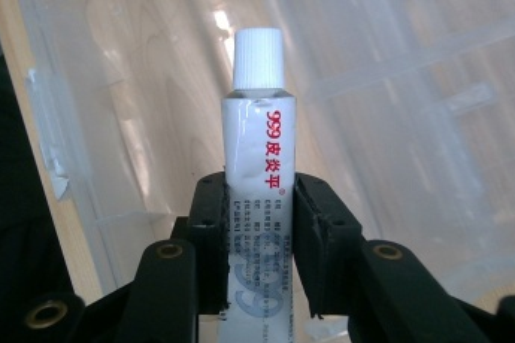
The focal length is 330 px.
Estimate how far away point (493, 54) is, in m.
0.273
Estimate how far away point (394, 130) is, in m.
0.268
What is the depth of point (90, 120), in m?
0.270
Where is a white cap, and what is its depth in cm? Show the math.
Location: (257, 64)
Edges: (258, 29), (258, 88)
Size in pixels = 88 − 29 = 59 px
Physical size ≈ 1.7 cm
Depth = focal length × physical size / size in pixels = 330 × 1.7 / 59 = 9.5 cm
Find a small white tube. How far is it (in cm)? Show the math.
Location: (256, 333)
Edges: (228, 192), (291, 193)
Size in pixels = √((291 − 228)² + (193 − 192)²) = 63 px
Physical size ≈ 1.8 cm
Depth = focal length × physical size / size in pixels = 330 × 1.8 / 63 = 9.4 cm
